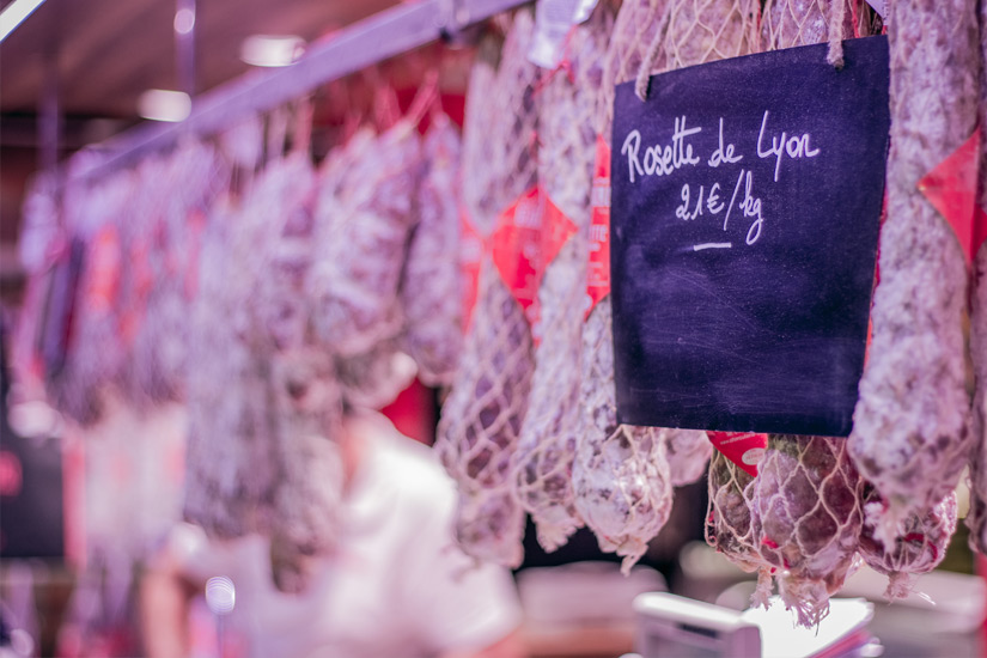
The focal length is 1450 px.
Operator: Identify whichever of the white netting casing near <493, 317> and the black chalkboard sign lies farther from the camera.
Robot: the white netting casing
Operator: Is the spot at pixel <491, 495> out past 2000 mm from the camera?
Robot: no
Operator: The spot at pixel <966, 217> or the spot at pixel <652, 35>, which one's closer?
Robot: the spot at pixel <966, 217>
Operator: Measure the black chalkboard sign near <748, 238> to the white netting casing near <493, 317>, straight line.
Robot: 314 mm
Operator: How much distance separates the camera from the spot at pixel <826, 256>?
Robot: 1038 mm
